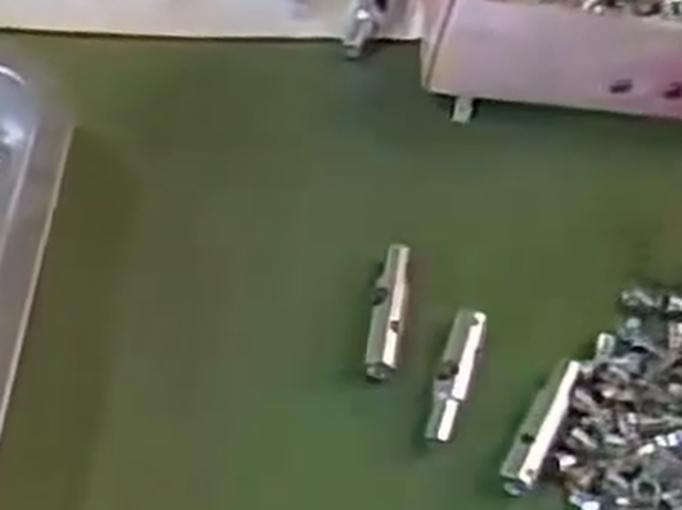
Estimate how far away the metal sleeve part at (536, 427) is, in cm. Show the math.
Opposite edges: (570, 358), (509, 494)
True span ≈ 4.8 cm
Apparent span = √((570 − 509)² + (494 − 358)²) = 149 px
Focal length ≈ 1110 px
Distance from the camera = focal length × true span / apparent span = 1110 × 4.8 / 149 = 35.8 cm
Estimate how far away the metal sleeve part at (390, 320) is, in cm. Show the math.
Opposite edges: (397, 243), (379, 381)
True span ≈ 4.8 cm
Apparent span = √((397 − 379)² + (381 − 243)²) = 139 px
Distance from the camera = focal length × true span / apparent span = 1110 × 4.8 / 139 = 38.3 cm
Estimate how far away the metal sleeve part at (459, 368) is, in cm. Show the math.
Opposite edges: (473, 309), (433, 443)
True span ≈ 4.7 cm
Apparent span = √((473 − 433)² + (443 − 309)²) = 140 px
Distance from the camera = focal length × true span / apparent span = 1110 × 4.7 / 140 = 37.3 cm
